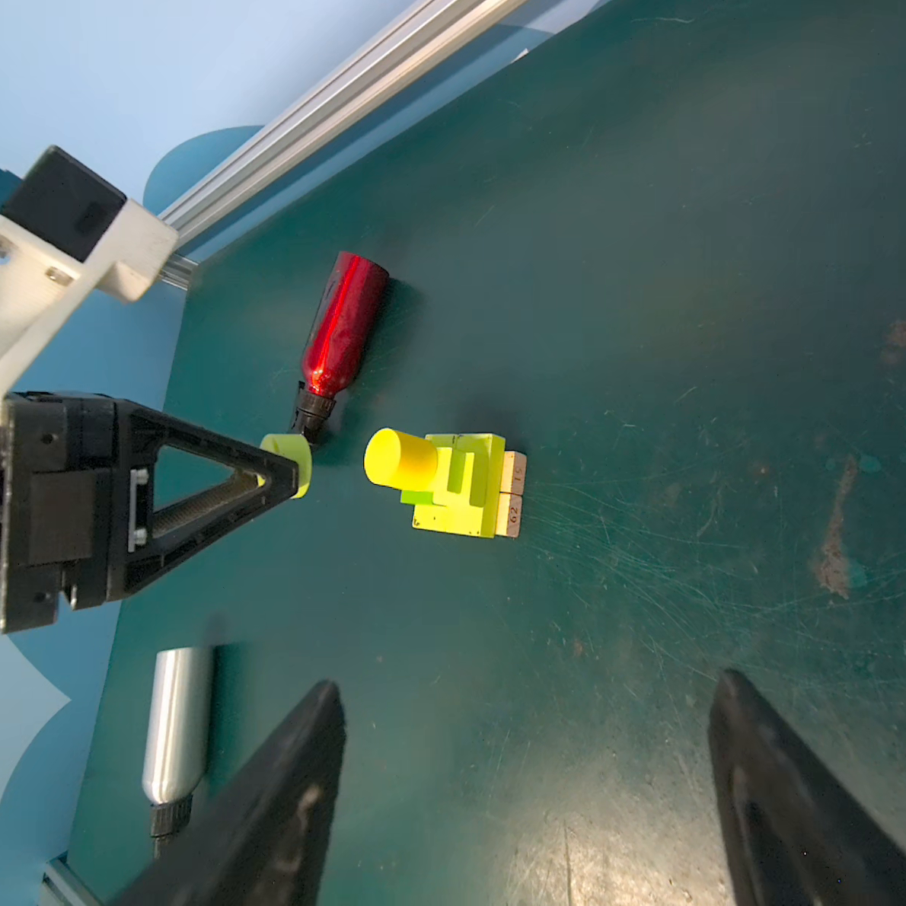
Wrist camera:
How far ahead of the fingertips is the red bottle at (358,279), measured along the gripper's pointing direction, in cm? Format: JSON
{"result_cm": 38.1}

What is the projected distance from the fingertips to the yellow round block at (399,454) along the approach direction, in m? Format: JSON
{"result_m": 0.188}

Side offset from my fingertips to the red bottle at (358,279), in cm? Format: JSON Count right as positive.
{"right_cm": -12.7}

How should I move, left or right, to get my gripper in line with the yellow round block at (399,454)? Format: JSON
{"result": "left"}

